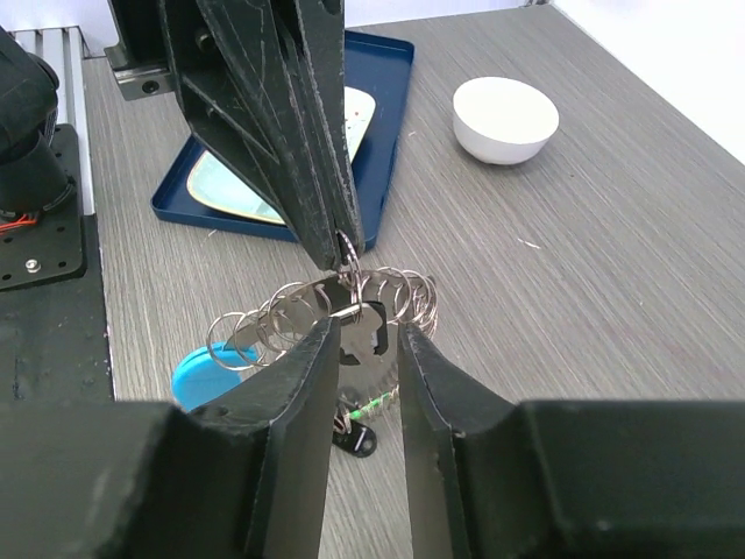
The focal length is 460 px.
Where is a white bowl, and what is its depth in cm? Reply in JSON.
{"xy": [505, 119], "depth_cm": 50.4}
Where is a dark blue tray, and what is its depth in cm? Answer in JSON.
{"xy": [378, 61], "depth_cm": 59.3}
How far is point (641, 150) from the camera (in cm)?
53.4
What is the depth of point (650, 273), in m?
0.428
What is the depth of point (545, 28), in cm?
68.8
